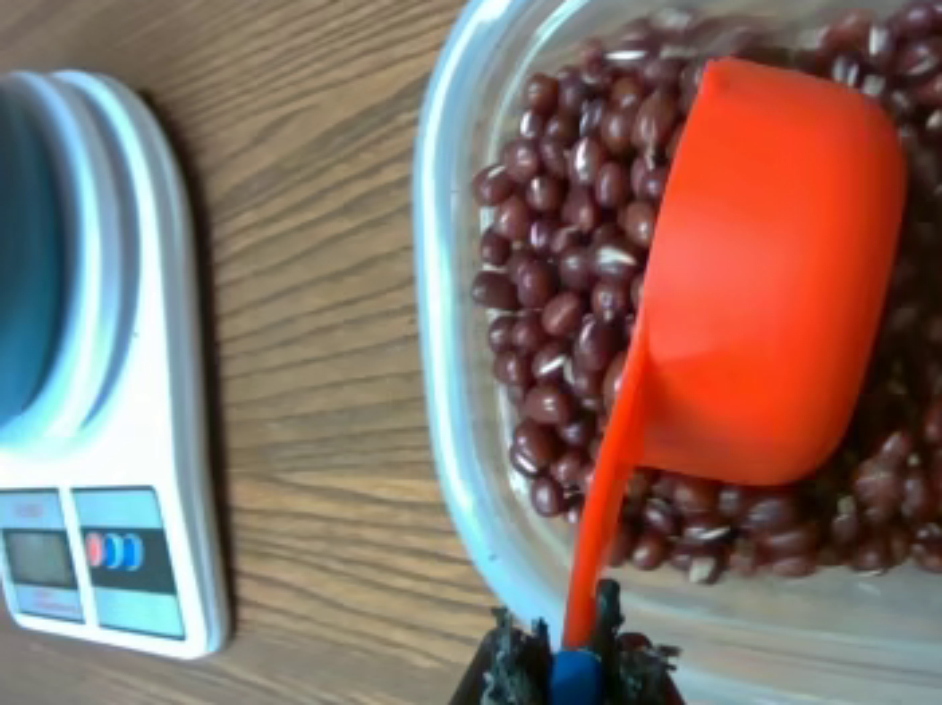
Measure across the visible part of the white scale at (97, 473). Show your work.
Real span ≈ 21.1 cm
Opposite edges: (62, 72), (113, 644)
Apparent span = √((113 - 62)² + (644 - 72)²) = 574 px
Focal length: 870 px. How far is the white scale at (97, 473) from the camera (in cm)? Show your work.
Depth = focal length · real span / apparent span = 870 · 21.1 / 574 = 32.0 cm
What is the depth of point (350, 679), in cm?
27.0
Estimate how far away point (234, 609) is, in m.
0.306
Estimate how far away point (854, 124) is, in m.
0.117
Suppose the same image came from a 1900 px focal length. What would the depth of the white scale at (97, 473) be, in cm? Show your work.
Depth = focal length · real span / apparent span = 1900 · 21.1 / 574 = 69.8 cm
